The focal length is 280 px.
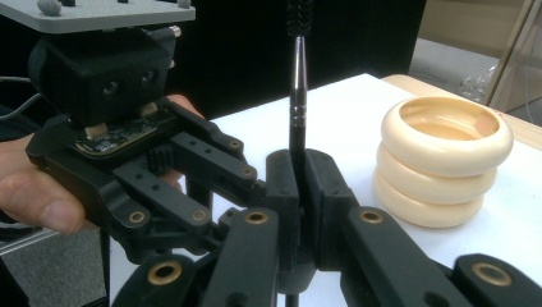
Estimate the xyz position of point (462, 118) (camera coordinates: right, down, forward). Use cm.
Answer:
(19.1, -3.5, 27.5)

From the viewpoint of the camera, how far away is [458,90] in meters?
1.776

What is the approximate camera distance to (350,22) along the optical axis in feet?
3.311

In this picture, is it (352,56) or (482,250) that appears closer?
(482,250)

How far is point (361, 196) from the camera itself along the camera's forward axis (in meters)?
0.306

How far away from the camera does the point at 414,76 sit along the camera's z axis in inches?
80.23

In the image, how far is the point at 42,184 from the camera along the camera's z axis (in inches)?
4.85

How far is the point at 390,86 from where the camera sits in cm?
51.3

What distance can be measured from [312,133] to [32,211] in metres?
0.337

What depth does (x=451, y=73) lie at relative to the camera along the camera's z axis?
6.391 feet

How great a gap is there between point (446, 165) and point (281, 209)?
0.196 metres

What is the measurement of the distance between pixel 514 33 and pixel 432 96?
4.809 ft

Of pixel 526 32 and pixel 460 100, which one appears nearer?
pixel 460 100

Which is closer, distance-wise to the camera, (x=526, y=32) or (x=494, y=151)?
(x=494, y=151)

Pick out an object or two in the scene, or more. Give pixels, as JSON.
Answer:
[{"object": "thin black brush", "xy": [297, 96]}]

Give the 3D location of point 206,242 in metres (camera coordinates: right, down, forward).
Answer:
(-0.027, 0.038, 0.118)

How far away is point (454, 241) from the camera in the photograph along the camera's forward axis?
25.4 centimetres

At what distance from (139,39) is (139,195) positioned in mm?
83
